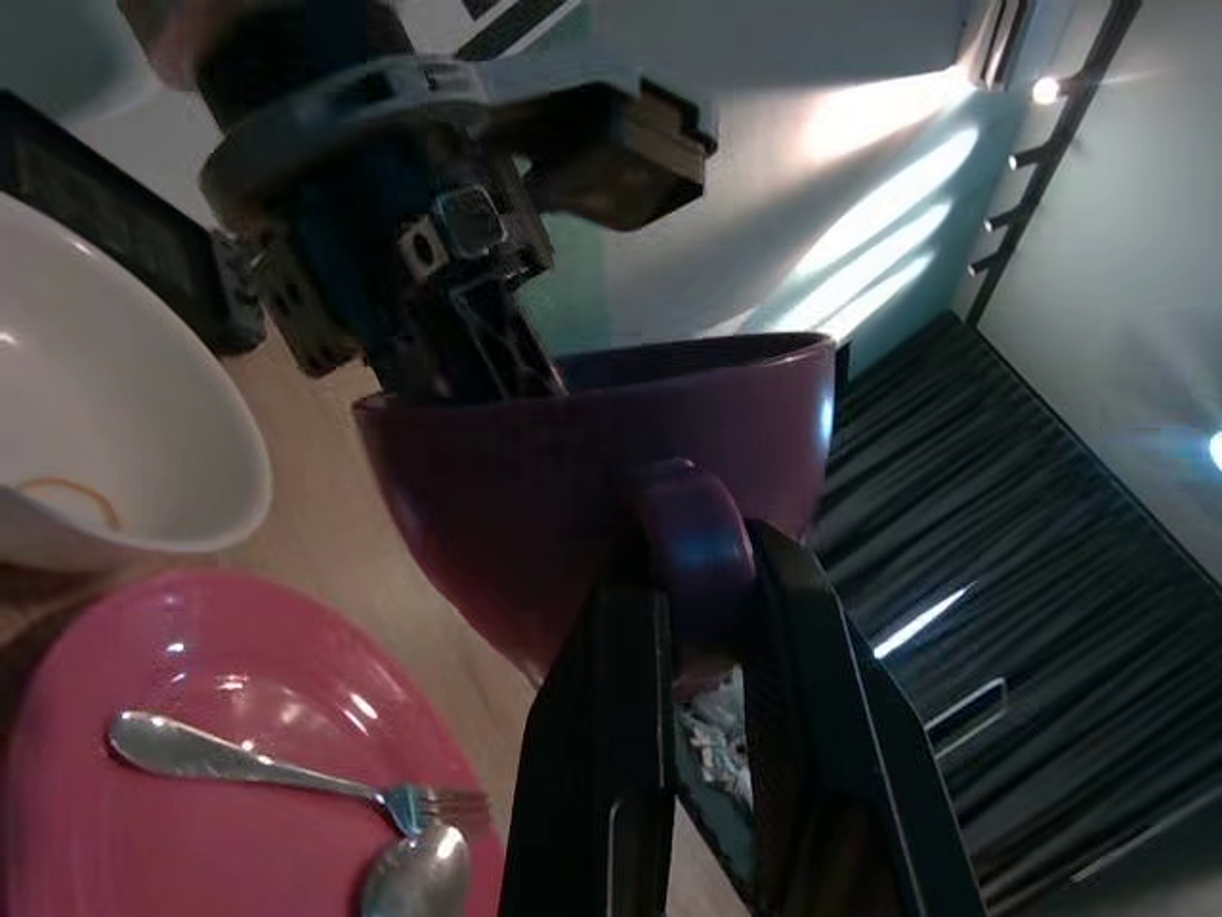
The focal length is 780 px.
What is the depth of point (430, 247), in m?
0.135
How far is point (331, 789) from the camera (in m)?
0.286
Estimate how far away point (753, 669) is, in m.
0.085
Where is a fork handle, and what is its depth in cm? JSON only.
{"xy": [163, 746], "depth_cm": 22.5}
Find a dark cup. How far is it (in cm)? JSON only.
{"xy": [510, 495], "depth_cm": 11.2}
